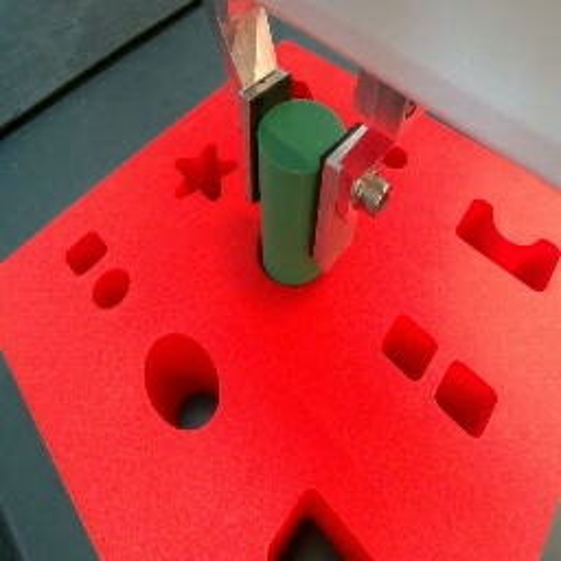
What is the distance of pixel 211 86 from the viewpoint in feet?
1.035

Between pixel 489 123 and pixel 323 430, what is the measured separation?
0.094m

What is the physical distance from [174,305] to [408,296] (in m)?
0.105

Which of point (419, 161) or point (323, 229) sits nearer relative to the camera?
point (323, 229)

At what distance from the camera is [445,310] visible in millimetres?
148

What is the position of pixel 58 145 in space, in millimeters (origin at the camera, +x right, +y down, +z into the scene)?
(-185, -88, 292)

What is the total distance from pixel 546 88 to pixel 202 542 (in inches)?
5.01

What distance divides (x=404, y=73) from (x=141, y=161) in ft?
0.558

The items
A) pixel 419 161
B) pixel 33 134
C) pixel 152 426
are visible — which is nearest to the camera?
pixel 152 426

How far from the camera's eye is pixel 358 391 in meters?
0.134

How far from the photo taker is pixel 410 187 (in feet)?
0.592

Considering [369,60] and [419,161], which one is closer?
[369,60]

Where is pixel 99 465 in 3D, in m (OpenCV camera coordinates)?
(-0.065, 0.051, 0.127)

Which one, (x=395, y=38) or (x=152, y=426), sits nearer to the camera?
(x=395, y=38)

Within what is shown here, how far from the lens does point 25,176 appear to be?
10.90 inches

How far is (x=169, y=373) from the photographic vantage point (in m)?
0.166

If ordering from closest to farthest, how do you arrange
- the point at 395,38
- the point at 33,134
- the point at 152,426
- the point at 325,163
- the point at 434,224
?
1. the point at 395,38
2. the point at 325,163
3. the point at 152,426
4. the point at 434,224
5. the point at 33,134

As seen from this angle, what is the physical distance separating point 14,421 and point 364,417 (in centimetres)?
18.7

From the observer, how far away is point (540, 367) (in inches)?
5.30

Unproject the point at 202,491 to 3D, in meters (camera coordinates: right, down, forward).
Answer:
(-0.025, 0.056, 0.121)

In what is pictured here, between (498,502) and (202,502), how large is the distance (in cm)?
10.1

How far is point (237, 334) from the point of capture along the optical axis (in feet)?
0.486

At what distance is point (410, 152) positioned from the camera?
7.57 inches
